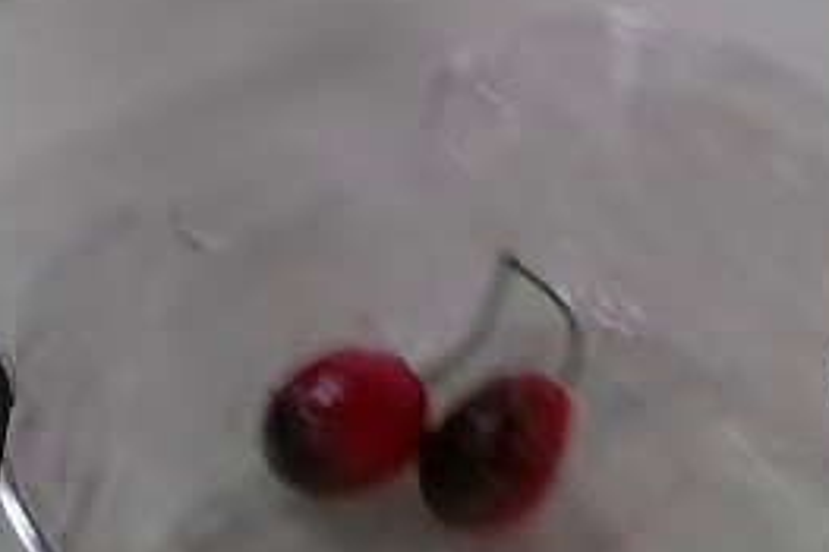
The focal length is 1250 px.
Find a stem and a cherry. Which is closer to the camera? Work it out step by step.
Stem: at (512, 266), depth ≈ 27.9 cm
Cherry: at (342, 424), depth ≈ 23.0 cm
Compare the depths: 23.0 < 27.9
Answer: cherry
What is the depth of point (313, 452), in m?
0.23
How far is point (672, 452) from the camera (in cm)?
24.9
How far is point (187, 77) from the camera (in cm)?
32.3
